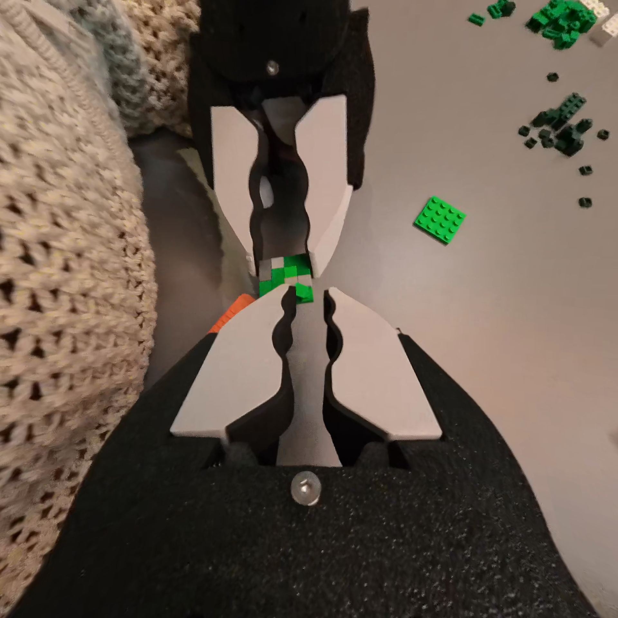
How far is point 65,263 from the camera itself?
0.288 feet

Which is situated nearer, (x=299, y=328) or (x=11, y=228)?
(x=11, y=228)

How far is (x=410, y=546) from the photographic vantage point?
43 mm

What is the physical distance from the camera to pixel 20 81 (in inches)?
3.14

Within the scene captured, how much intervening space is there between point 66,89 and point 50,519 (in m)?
0.17

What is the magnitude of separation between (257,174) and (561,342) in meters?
0.25

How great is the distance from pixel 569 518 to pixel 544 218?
0.721 feet

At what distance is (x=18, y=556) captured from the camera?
102 millimetres

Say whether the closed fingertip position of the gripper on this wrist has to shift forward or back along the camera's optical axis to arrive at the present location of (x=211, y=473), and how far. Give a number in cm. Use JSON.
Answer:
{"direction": "back", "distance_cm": 9.2}

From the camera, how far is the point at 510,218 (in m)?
0.22

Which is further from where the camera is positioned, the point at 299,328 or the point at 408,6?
the point at 408,6

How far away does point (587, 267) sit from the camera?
0.21 metres

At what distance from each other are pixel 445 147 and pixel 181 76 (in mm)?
219

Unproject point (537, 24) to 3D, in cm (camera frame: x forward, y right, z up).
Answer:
(26.9, 23.7, 29.5)

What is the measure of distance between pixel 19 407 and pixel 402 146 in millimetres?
288

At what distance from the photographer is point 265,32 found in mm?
121

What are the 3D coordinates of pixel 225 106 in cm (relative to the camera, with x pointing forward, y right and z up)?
(13.7, -4.4, 10.8)

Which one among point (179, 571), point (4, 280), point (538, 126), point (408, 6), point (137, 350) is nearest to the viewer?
point (179, 571)

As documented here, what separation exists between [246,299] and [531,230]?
0.24m

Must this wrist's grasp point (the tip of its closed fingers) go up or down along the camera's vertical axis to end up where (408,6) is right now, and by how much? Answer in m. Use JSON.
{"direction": "up", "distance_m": 0.311}

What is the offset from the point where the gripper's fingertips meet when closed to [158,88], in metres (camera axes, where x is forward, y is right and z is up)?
(0.038, -0.106, 0.145)

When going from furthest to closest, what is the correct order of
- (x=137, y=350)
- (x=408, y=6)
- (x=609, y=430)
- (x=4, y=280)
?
(x=408, y=6)
(x=609, y=430)
(x=137, y=350)
(x=4, y=280)

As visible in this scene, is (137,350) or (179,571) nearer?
(179,571)

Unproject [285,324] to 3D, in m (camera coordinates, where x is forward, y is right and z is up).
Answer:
(0.105, -0.009, -0.006)

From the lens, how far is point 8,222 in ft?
0.24

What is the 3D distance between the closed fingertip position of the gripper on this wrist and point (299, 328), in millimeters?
52

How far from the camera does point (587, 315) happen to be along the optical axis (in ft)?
0.66
